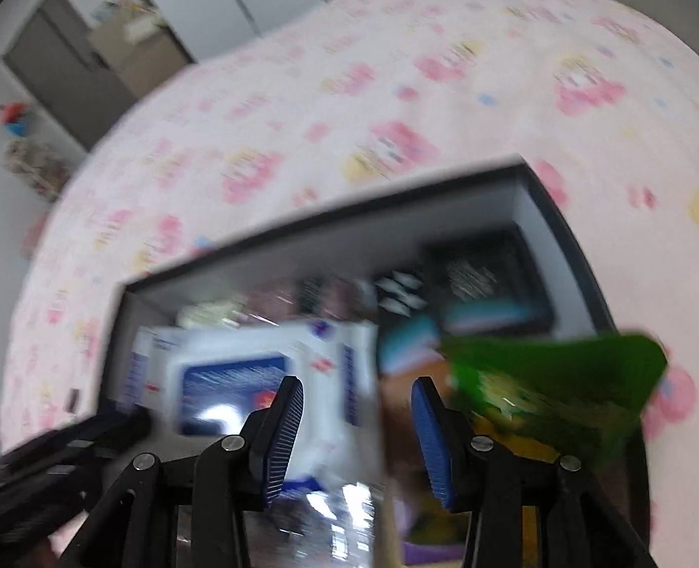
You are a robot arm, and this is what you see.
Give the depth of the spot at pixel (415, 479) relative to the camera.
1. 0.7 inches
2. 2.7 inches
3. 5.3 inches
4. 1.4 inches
3
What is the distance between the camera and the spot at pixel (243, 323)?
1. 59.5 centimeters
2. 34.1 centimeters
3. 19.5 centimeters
3
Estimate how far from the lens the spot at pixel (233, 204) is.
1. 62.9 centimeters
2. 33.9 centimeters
2
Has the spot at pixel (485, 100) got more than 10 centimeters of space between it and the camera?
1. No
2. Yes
2
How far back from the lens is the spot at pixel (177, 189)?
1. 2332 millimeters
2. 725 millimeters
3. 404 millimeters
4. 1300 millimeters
3
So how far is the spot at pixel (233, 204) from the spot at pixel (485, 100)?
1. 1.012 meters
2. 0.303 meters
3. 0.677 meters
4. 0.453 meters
2
